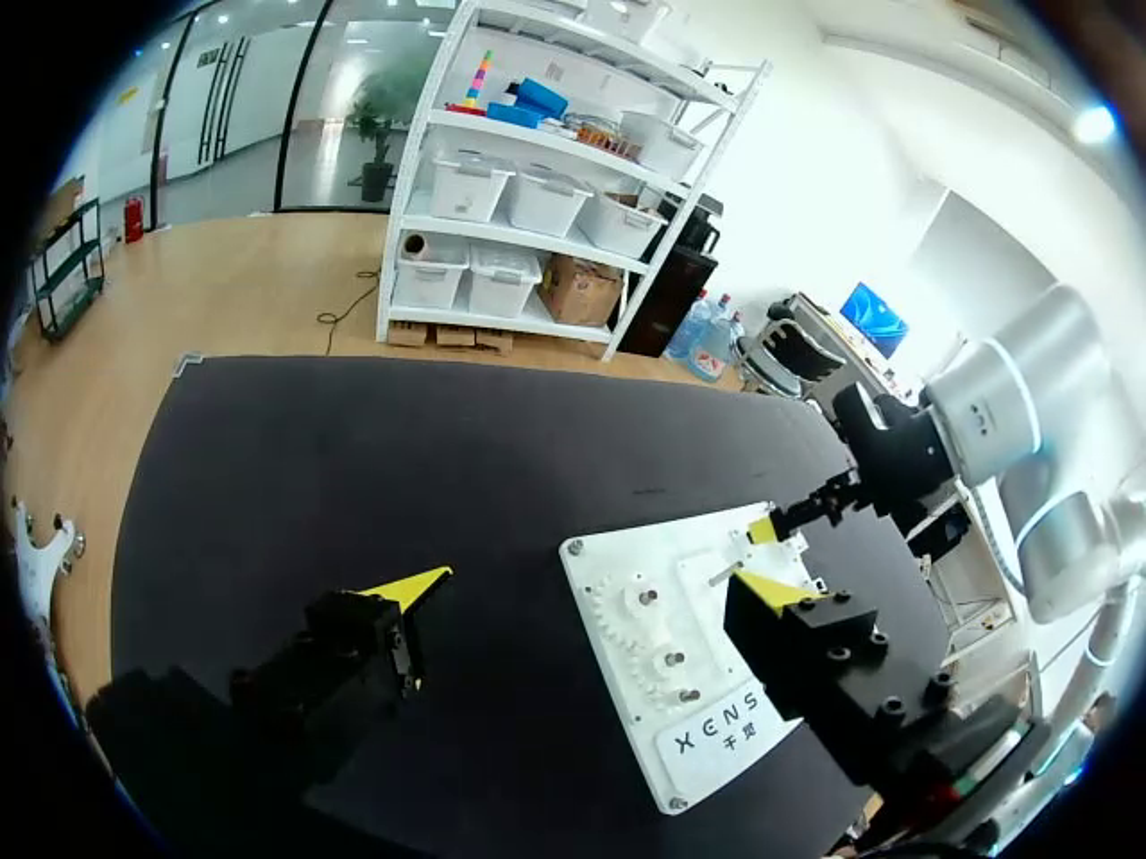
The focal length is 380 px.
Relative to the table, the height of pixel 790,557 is 0.017m.
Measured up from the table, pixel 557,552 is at 0.000m.
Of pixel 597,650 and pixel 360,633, pixel 360,633 is higher.
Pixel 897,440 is 0.215m above the table.
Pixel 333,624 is 0.178m above the table.
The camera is 0.265m above the table.
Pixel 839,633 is 0.222m above the table.
